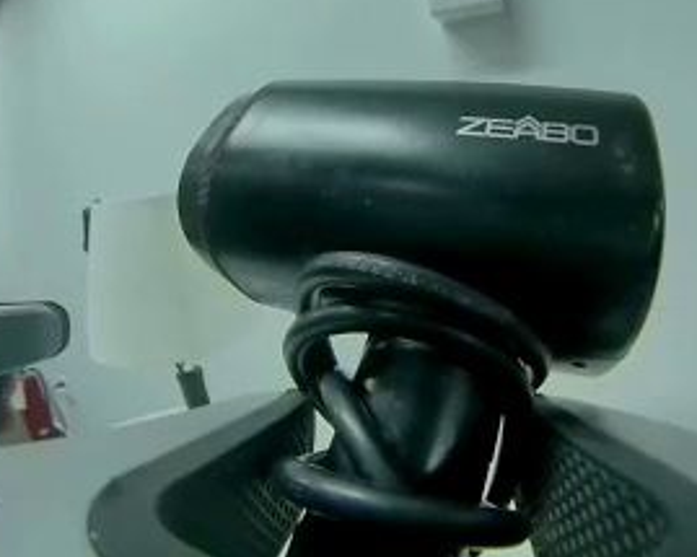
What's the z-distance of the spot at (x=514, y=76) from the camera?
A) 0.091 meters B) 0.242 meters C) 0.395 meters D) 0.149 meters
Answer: C) 0.395 meters
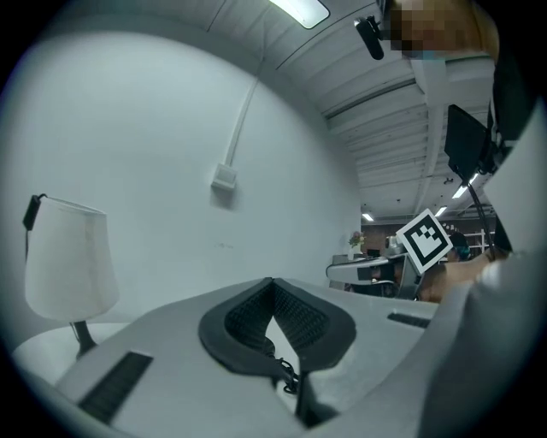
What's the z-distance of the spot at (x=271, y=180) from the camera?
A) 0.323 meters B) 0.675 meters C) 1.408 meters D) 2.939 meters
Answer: B) 0.675 meters
